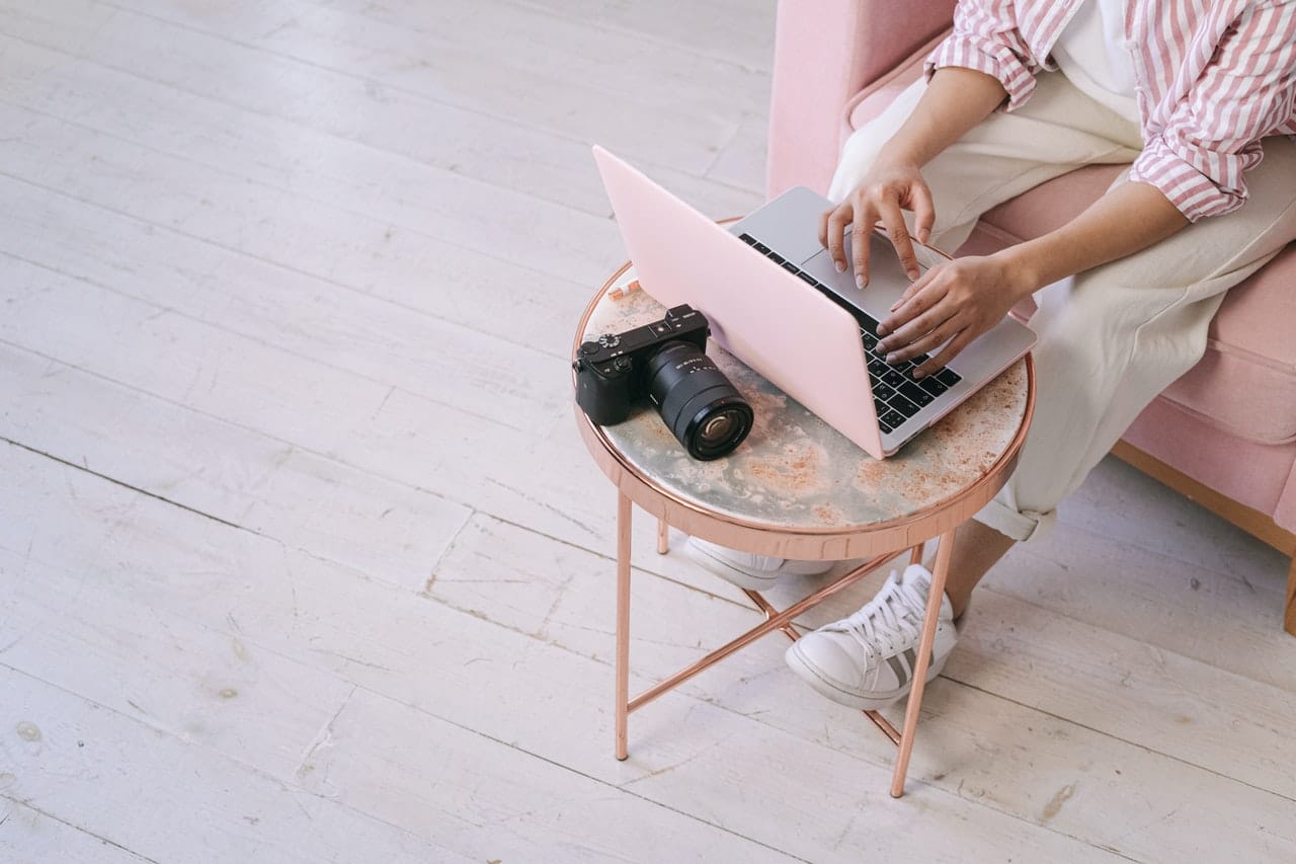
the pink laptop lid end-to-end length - 0.3 m
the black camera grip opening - 0.1 m
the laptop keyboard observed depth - 1.5 m
